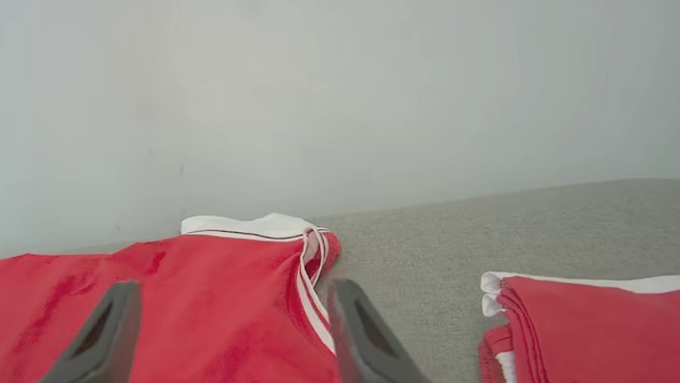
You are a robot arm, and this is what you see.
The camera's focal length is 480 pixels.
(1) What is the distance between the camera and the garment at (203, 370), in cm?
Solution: Estimated at 26.7 centimeters.
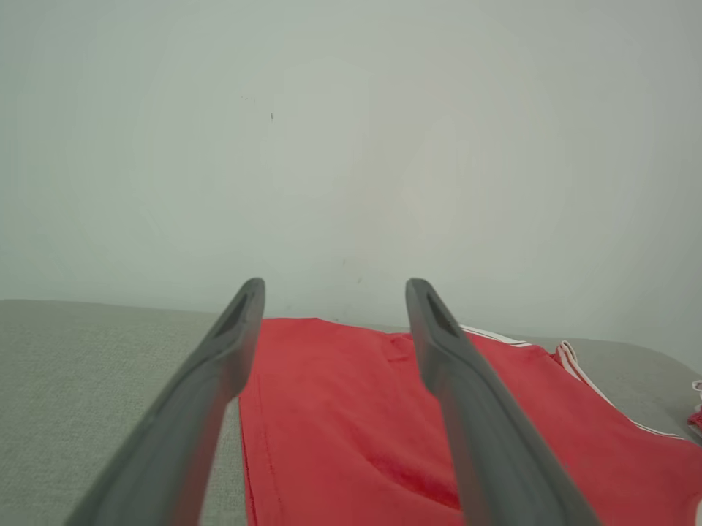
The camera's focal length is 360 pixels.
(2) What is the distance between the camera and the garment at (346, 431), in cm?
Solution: Estimated at 27.9 centimeters.
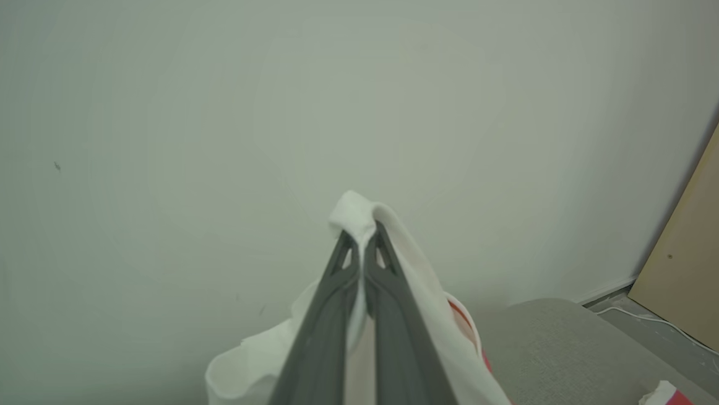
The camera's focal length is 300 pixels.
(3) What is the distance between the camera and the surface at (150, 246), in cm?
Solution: Estimated at 34.1 centimeters.
